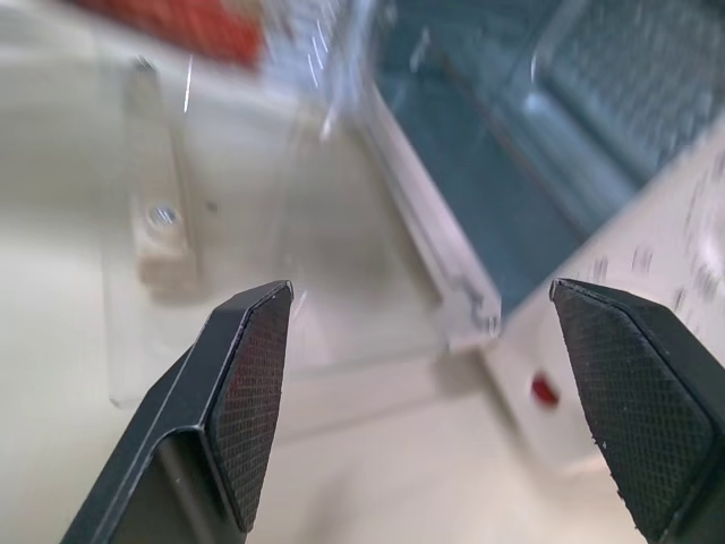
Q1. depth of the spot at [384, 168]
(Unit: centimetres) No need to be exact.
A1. 24cm.

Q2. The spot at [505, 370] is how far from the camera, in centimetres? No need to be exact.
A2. 18cm or so.

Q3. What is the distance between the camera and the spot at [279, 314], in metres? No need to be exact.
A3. 0.09m from the camera.

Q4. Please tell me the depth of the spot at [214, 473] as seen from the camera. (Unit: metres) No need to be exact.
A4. It's about 0.06m away.

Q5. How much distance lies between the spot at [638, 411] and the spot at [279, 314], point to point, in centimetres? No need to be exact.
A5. Roughly 7cm in a straight line.

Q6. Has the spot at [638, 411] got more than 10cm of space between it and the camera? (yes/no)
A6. no

